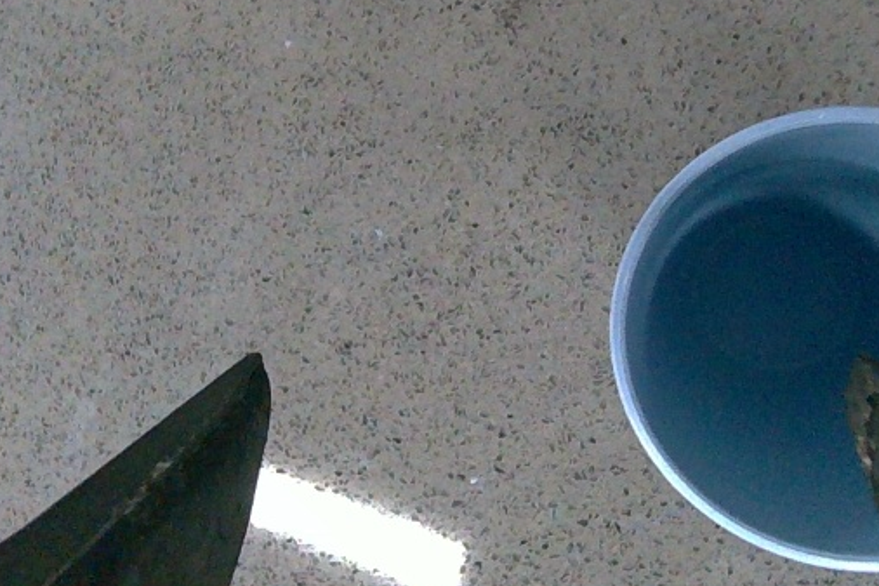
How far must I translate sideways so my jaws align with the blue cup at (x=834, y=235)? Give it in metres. 0.094 m to the right
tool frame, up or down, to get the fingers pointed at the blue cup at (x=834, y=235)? Down
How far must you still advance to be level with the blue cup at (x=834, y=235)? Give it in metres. Approximately 0.097 m
